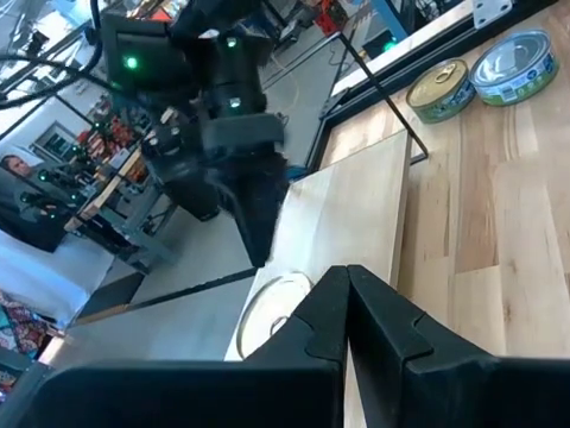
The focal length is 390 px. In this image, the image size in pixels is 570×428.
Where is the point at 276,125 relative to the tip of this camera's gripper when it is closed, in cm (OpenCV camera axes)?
(-2.4, -8.1, 15.7)

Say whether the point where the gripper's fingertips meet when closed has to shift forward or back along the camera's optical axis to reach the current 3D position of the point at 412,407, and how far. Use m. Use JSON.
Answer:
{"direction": "back", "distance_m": 0.054}

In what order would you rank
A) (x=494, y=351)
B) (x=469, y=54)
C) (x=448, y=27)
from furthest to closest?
(x=448, y=27)
(x=469, y=54)
(x=494, y=351)

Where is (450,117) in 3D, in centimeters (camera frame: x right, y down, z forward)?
(20.8, -12.2, 46.8)

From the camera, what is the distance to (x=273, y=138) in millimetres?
263

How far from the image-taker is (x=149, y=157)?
12.54 inches

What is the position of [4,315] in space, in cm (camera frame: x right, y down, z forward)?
(-292.7, 106.4, 421.7)

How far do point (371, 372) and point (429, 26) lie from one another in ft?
2.476

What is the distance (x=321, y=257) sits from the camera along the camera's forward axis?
1.335 ft

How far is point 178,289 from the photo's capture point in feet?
10.222

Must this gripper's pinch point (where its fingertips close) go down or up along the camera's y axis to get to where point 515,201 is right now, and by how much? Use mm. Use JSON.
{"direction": "up", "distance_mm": 31}

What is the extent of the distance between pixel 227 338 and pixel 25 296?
3407 millimetres

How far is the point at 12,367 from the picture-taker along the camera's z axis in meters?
2.506

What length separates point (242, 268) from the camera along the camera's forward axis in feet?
8.452

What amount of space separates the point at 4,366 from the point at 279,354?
3.123m

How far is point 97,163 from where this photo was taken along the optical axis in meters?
3.988

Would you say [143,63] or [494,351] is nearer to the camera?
[494,351]

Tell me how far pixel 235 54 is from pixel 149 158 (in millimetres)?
119

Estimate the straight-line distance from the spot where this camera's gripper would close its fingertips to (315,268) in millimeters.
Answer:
296

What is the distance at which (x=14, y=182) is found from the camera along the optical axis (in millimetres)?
4058

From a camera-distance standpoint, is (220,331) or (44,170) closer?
(220,331)

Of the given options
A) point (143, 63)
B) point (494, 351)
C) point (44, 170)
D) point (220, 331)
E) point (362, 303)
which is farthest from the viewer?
point (44, 170)

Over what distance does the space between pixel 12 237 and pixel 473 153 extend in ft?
16.298

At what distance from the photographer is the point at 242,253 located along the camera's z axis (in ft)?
8.901

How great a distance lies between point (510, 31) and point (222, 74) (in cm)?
40.7

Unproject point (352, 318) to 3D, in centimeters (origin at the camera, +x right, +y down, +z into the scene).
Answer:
(1.5, 2.3, 8.3)
